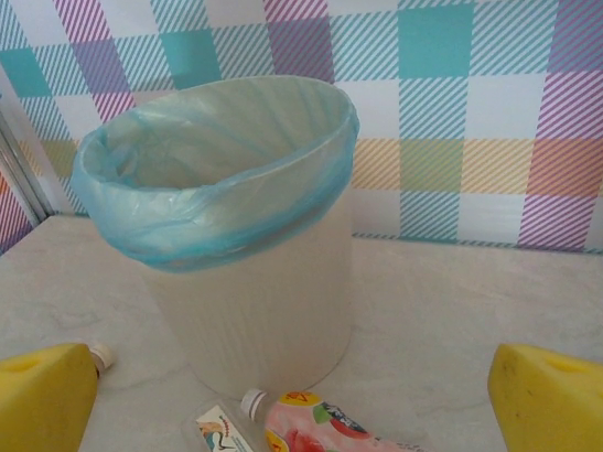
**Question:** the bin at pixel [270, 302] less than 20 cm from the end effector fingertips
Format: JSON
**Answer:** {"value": false}

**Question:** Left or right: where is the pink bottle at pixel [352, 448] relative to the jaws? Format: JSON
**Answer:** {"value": "right"}

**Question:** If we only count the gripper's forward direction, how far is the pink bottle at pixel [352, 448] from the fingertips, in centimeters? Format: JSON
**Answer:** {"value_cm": 17.7}

